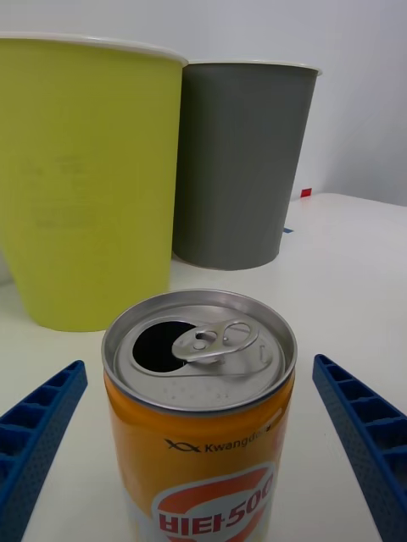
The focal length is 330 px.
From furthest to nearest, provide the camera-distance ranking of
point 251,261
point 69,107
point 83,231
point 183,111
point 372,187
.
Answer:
point 372,187, point 251,261, point 183,111, point 83,231, point 69,107

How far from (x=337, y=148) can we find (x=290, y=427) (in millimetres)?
720

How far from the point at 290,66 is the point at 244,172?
0.361 ft

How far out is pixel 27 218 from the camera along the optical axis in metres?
0.26

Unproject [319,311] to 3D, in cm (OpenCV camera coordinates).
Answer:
(12.2, 4.0, 34.6)

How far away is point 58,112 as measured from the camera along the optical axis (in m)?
0.22

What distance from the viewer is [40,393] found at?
0.12 metres

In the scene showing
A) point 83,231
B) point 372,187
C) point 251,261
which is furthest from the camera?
point 372,187

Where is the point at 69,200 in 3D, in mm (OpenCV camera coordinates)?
(-101, -55, 252)

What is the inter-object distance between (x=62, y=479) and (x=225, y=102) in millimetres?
341

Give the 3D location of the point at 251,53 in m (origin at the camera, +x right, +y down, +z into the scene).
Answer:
(0.078, -0.351, 0.528)

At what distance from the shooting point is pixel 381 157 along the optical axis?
900 millimetres

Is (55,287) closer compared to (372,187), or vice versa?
(55,287)

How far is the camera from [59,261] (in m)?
0.28

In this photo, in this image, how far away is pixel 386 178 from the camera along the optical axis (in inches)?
37.58

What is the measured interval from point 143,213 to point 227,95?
0.507 ft

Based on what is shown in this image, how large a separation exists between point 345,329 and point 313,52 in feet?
1.80

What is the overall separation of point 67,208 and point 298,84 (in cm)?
26.6

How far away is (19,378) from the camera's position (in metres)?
0.26

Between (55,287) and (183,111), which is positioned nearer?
(55,287)

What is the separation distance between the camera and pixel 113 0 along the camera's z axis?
0.38 m

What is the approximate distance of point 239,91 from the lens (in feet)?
1.08
